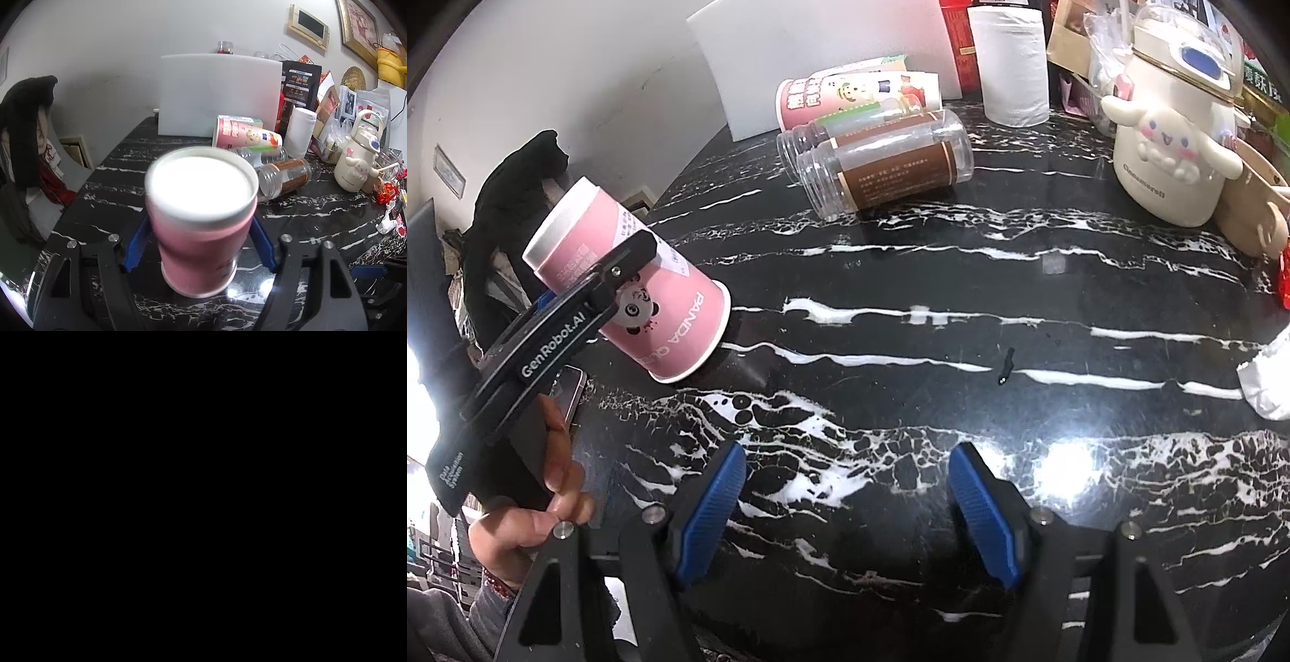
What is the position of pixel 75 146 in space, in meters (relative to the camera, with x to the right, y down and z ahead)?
(-0.755, -0.097, 0.719)

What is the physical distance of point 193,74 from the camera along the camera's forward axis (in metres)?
0.386

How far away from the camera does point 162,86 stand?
41.2 centimetres

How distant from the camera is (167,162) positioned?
0.098 m

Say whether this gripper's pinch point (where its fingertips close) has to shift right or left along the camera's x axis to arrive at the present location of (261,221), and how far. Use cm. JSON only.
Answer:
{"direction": "right", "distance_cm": 4.0}

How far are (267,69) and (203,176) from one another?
1.336 feet

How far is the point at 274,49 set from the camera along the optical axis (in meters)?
0.473

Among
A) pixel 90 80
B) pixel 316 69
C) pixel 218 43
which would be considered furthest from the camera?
pixel 90 80

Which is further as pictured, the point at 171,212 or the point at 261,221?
the point at 261,221

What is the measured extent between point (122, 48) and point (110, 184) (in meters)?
0.608

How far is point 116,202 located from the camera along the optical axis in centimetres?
23.4

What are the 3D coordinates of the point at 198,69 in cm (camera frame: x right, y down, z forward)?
(-0.6, -25.9, 37.7)

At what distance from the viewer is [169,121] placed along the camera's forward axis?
45.0 cm

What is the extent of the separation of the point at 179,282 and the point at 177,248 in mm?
71

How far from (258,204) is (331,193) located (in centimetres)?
20.0

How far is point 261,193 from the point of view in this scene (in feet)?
0.780

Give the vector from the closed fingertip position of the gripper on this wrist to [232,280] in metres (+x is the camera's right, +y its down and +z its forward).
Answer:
(0.036, 0.098, 0.008)

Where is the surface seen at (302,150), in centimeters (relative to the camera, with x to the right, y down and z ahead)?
(27.8, -3.4, 36.0)

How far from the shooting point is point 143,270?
0.145m

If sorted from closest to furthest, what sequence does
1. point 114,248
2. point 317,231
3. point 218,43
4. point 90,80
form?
1. point 114,248
2. point 317,231
3. point 218,43
4. point 90,80

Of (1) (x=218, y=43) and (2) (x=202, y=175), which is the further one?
(1) (x=218, y=43)

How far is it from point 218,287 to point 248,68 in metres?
0.461

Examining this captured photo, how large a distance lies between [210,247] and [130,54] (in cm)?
73.5

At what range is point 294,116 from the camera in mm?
344

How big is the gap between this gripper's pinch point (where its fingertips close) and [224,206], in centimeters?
6.0

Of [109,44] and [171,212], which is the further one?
[109,44]

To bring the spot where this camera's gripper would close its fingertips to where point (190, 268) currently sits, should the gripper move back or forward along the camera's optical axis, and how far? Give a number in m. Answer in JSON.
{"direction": "back", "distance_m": 0.042}
